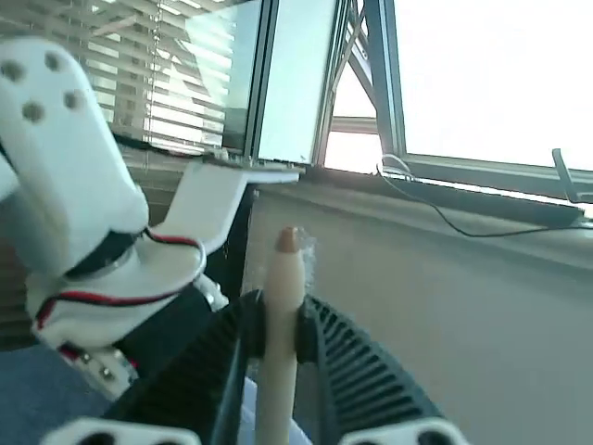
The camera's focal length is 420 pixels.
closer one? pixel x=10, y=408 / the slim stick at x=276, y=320 slim stick at x=276, y=320
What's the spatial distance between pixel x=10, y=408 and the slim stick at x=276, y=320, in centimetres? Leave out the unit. 48.3
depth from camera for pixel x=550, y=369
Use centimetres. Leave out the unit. 42.5
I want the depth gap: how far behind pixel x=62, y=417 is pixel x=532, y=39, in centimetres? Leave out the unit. 30.8
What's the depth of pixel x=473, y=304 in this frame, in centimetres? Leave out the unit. 48.2
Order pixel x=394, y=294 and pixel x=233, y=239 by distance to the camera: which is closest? pixel x=394, y=294
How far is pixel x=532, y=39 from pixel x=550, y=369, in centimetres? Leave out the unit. 60.2
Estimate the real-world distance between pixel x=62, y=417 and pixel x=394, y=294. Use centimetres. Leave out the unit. 41.0
